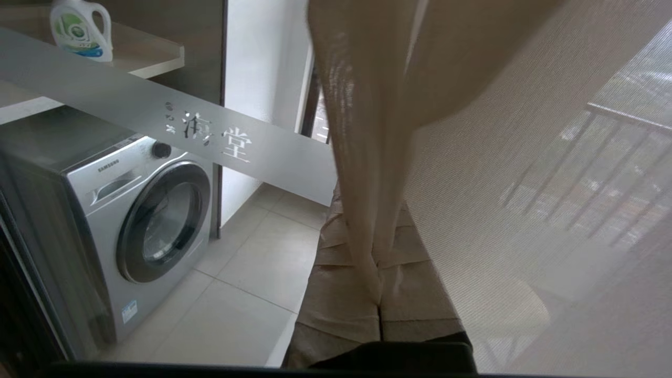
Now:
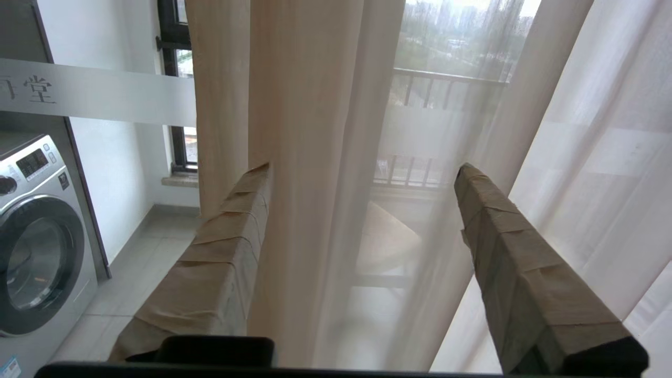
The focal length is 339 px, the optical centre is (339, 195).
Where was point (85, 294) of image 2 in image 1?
[197, 251]
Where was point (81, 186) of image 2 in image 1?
hidden
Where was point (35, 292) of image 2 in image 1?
[160, 246]
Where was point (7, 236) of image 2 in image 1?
[153, 197]
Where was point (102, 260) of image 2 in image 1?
[216, 222]
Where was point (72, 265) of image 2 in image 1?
[194, 226]
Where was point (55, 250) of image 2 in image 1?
[184, 209]
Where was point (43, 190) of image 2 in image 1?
[189, 157]
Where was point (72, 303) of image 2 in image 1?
[185, 258]
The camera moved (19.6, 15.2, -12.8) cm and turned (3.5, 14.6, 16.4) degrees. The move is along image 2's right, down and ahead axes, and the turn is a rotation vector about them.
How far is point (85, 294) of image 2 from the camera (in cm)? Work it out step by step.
Same point in image 1: (197, 251)
Lens distortion: small
With the camera's turn undone = (197, 251) rotated by (-3.5, -14.6, -16.4) degrees = (109, 341)
Shift in y = 341 - 294 = 47 px
Pixels from centre = 341 - 195 = 146 px
Depth = (focal length * move down - pixels from centre * move ahead) / shift = (339 * 15.2 - 146 * (-12.8)) / 47 = (5152.8 - (-1868.8)) / 47 = 7021.6 / 47 = 149.4 cm
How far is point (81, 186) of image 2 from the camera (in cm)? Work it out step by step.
Same point in image 1: hidden, so can't triangulate
Depth by eye: about 139.4 cm
